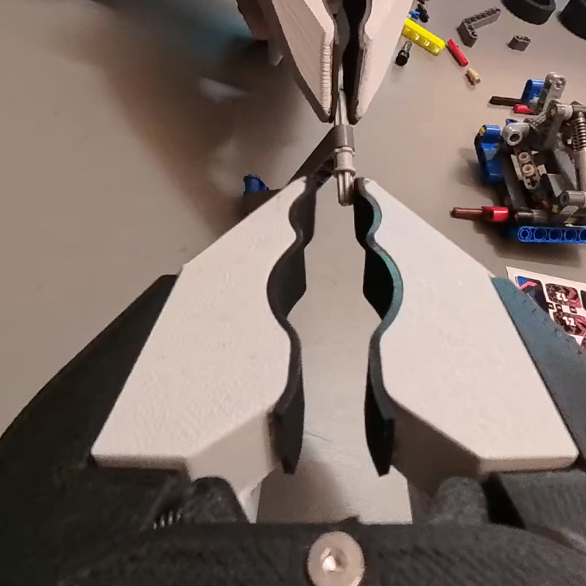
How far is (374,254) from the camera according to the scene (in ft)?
0.33

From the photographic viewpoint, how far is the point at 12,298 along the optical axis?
16.8 centimetres

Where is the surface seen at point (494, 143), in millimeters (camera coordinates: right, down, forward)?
(112, -85, 250)

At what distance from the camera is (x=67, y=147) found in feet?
0.65

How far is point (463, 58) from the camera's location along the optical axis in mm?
299

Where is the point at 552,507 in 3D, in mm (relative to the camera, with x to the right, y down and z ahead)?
(32, 25, 60)

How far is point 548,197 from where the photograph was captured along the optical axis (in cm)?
21.9

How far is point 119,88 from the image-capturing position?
220mm

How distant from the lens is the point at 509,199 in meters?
0.24

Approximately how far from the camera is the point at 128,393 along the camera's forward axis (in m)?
0.08

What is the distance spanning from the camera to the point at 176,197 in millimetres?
201
